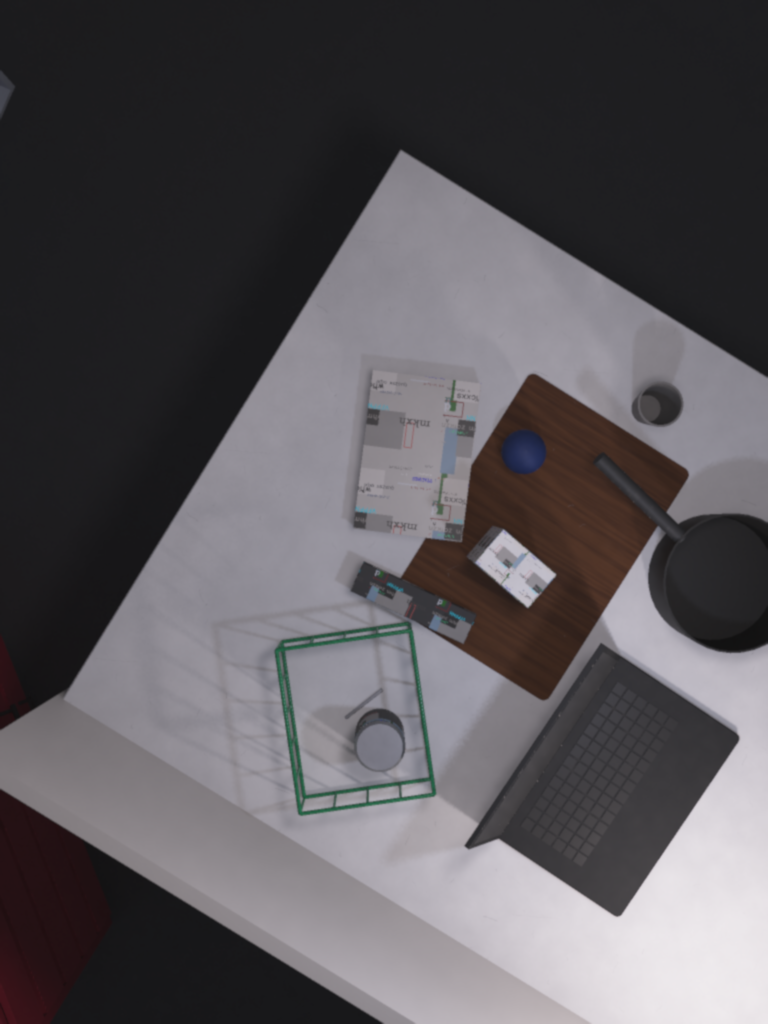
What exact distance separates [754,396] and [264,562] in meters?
0.785

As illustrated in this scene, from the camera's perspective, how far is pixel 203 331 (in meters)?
2.528

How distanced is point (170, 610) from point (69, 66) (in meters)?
1.291

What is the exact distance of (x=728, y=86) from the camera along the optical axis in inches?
99.37

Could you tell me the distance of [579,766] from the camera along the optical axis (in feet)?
6.084

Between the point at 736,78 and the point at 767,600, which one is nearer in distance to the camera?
the point at 767,600

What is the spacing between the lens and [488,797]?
186.8 centimetres

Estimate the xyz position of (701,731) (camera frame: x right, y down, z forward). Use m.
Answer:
(0.480, 0.332, 1.855)

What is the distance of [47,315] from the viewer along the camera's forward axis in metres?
2.526

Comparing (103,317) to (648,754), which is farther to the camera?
(103,317)

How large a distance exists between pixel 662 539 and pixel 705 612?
0.130 meters

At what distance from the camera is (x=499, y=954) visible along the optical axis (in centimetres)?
187.1

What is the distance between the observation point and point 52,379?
2.528 metres

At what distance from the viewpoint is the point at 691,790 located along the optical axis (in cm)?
185.7

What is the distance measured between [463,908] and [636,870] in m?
0.269

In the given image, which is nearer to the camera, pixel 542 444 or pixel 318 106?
pixel 542 444

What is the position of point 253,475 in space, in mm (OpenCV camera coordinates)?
(-198, -55, 1859)
